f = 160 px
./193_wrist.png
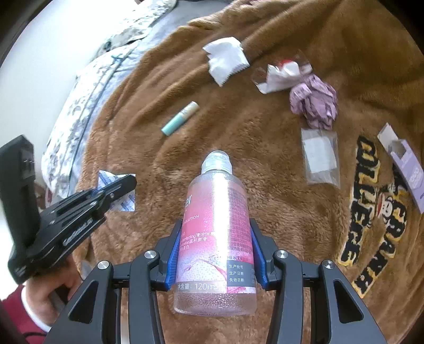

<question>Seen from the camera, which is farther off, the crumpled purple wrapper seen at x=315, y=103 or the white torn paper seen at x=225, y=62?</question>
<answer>Depth comparison of the crumpled purple wrapper seen at x=315, y=103 and the white torn paper seen at x=225, y=62: the farther is the white torn paper.</answer>
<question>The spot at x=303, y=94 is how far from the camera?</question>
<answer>The depth of the spot at x=303, y=94 is 15.4 centimeters.</answer>
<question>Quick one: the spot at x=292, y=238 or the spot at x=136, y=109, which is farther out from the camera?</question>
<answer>In terms of distance to the camera, between the spot at x=136, y=109 and the spot at x=292, y=238 the larger belongs to the spot at x=136, y=109.</answer>
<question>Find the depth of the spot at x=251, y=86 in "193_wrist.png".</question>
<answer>The camera's distance to the spot at x=251, y=86 in "193_wrist.png" comes out to 21.5 centimeters.</answer>
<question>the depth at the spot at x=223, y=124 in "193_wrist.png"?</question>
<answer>The scene depth at the spot at x=223, y=124 in "193_wrist.png" is 22.2 centimeters.</answer>
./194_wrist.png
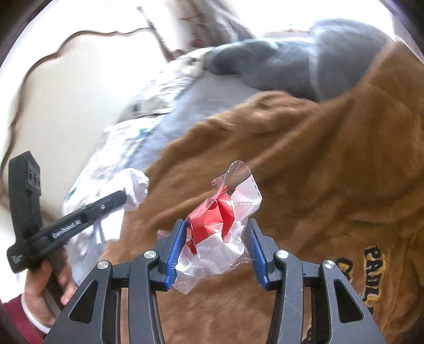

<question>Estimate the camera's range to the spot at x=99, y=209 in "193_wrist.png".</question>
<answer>From the lens, the spot at x=99, y=209 in "193_wrist.png" is about 11.3 centimeters away.</answer>
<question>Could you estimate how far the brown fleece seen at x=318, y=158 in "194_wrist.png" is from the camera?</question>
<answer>The camera is separated from the brown fleece seen at x=318, y=158 in "194_wrist.png" by 22.6 centimeters.</answer>
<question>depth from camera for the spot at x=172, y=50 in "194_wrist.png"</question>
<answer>Measured from the camera, the spot at x=172, y=50 in "194_wrist.png" is 108.0 centimeters away.</answer>
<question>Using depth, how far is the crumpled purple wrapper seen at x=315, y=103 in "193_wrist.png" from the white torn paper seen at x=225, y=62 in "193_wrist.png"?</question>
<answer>The vector from the crumpled purple wrapper seen at x=315, y=103 in "193_wrist.png" to the white torn paper seen at x=225, y=62 in "193_wrist.png" has a length of 14.1 centimeters.</answer>
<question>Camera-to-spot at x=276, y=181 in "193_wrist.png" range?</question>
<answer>The z-distance from the camera to the spot at x=276, y=181 in "193_wrist.png" is 19.0 centimeters.</answer>
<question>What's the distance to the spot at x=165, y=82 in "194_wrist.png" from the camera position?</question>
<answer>The camera is separated from the spot at x=165, y=82 in "194_wrist.png" by 81.8 centimeters.</answer>
